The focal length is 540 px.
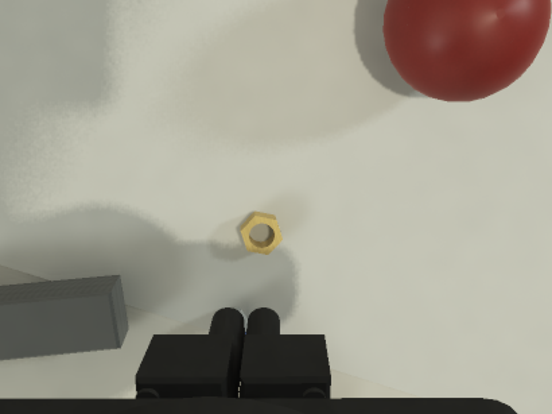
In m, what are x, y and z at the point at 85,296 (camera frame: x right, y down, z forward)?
(-0.077, 0.036, 0.217)

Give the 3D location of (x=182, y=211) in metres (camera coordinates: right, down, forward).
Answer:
(-0.040, 0.002, 0.232)

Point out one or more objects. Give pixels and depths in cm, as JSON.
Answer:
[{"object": "block", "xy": [20, 321], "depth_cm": 21.8}, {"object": "nut", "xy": [265, 244], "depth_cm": 23.3}, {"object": "ball", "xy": [467, 16], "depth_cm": 16.8}]

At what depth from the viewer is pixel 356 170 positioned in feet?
0.767

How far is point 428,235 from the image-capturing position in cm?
24.4

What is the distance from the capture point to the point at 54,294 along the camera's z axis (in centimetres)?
21.9

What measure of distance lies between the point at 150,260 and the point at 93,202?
35 millimetres

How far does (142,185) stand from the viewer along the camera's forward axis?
0.749 ft

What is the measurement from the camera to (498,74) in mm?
178

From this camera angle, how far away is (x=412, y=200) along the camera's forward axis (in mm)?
239

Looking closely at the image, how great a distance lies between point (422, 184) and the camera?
0.779 ft

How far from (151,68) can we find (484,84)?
4.97 inches

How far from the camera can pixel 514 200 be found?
0.796 ft
